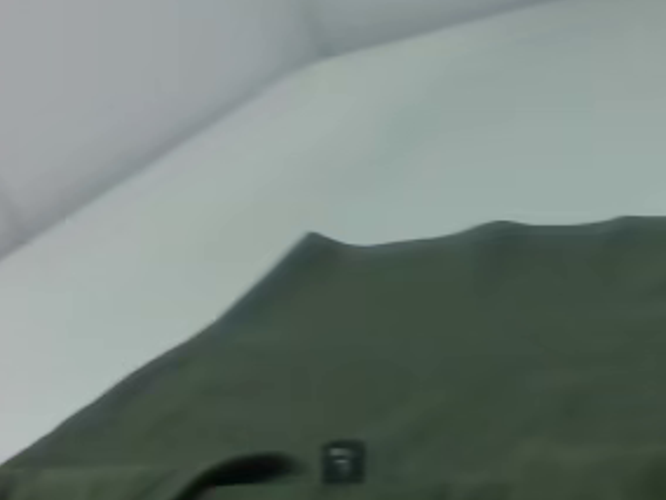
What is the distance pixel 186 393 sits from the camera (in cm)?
64.8

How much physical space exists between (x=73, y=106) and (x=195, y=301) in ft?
1.328

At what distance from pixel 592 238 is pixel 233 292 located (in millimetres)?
222

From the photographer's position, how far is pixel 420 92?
105.4cm

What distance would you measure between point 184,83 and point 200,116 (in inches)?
1.22

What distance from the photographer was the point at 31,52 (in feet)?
3.676

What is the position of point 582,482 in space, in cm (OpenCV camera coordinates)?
(7.6, 7.0, 42.3)

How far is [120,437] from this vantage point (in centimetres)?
63.1

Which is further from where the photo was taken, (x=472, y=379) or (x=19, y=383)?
(x=19, y=383)

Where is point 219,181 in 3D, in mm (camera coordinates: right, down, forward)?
(-81, -48, 1041)

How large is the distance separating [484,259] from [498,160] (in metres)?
0.160

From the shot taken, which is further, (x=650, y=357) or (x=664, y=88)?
(x=664, y=88)

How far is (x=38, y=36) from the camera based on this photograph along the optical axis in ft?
3.697

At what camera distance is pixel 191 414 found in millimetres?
621

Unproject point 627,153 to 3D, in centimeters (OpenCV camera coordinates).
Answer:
(15.2, -5.0, 73.1)

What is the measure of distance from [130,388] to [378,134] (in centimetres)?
35.4

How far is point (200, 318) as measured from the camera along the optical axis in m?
0.756

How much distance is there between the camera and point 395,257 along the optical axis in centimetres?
72.1

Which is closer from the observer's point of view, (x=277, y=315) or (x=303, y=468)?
(x=303, y=468)

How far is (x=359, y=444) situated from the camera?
1.695ft

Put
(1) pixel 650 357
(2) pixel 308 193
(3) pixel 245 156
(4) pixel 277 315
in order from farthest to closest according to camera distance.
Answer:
(3) pixel 245 156, (2) pixel 308 193, (4) pixel 277 315, (1) pixel 650 357

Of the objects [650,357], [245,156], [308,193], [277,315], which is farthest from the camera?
[245,156]

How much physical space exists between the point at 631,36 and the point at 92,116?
439 millimetres
